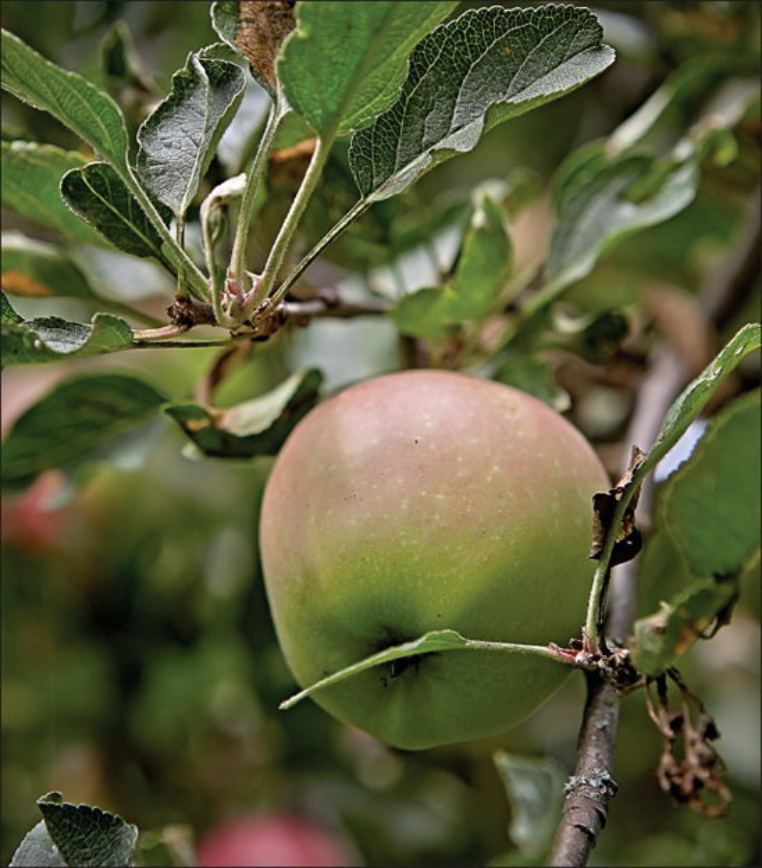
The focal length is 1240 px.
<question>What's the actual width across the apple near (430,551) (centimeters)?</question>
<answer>7.3 cm</answer>
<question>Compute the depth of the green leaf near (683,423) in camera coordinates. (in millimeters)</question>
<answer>224 mm</answer>
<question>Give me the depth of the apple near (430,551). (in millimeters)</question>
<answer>228 mm</answer>
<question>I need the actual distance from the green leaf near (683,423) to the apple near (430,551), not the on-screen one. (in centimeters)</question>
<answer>5.1 cm</answer>
